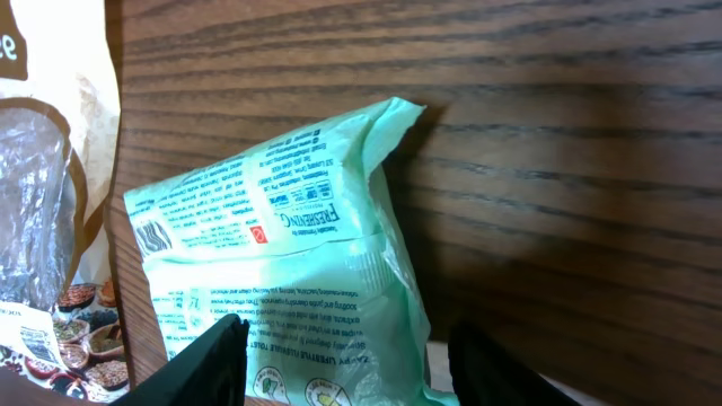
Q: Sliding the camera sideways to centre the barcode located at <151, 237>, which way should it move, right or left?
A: left
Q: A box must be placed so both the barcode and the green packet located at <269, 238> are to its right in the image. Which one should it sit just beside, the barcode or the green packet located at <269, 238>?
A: the barcode
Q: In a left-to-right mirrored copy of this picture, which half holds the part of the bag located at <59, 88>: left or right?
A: right
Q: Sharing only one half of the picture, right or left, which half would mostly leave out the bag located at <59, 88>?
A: right
